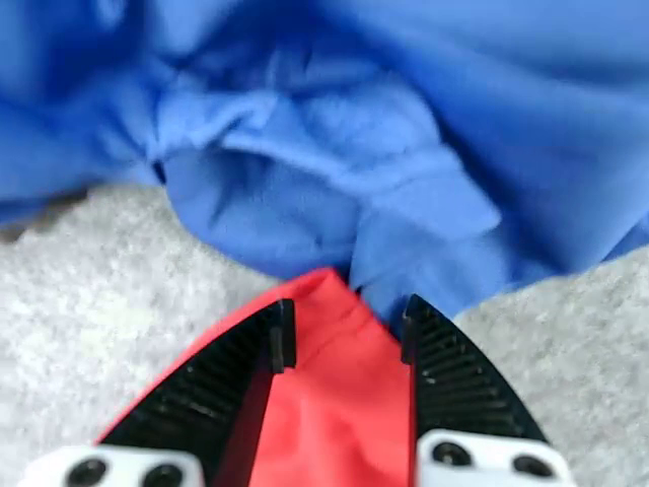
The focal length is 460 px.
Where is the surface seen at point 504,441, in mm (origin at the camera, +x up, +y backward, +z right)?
(-34, -78, 32)

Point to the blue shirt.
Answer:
[355, 151]

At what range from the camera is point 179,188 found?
97 mm

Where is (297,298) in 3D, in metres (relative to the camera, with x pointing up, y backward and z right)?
(-0.016, -0.126, -0.004)

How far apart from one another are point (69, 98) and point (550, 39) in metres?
0.065

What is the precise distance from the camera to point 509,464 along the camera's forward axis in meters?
0.074

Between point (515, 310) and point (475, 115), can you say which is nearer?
point (475, 115)

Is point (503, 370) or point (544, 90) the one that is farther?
point (503, 370)

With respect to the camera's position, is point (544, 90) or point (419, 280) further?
point (419, 280)

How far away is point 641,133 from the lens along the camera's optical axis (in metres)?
0.069

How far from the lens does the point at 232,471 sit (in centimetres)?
8.3

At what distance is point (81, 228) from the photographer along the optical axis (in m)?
0.124

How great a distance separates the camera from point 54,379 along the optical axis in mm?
142

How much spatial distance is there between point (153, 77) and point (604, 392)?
0.158m

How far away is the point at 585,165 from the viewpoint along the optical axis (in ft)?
0.255

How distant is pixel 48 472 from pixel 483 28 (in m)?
0.091

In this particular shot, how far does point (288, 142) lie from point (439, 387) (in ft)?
0.188

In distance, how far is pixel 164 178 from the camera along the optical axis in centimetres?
9.9
